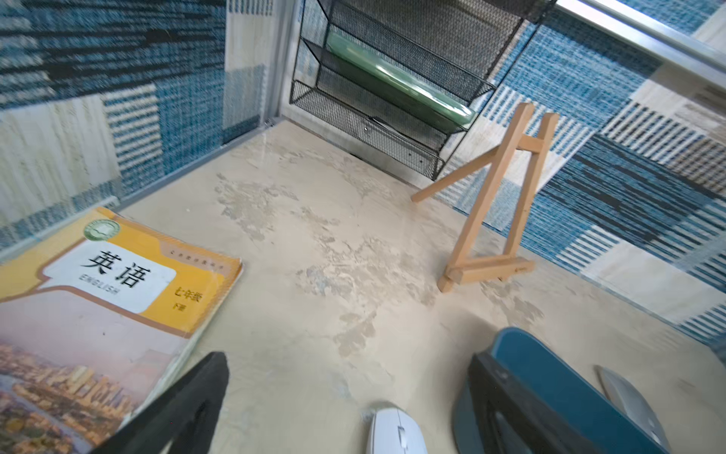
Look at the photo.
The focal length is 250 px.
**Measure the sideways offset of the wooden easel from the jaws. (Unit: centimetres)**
That's 16.2 cm to the right.

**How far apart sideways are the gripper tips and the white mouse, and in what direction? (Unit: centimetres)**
Approximately 3.8 cm to the right.

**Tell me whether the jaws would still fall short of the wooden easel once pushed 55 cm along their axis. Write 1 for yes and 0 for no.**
0

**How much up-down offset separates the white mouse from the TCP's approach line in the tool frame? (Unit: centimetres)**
Target offset 17.2 cm down.

